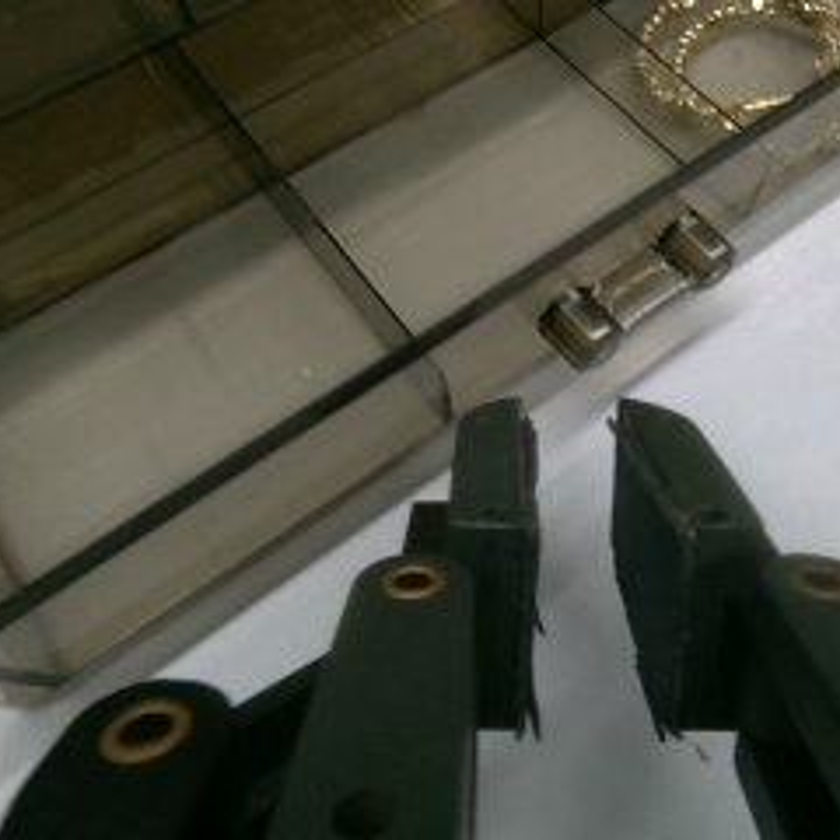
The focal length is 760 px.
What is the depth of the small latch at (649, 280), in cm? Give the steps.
Physical size ~ 3.4 cm
Opposite edges: (556, 346), (720, 231)
Size in pixels = sqrt((720 - 556)**2 + (346 - 231)**2) = 200 px
Depth = focal length * physical size / size in pixels = 760 * 3.4 / 200 = 12.9 cm
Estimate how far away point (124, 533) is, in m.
0.10
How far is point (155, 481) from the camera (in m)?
0.13
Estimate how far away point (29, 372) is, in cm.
14.3
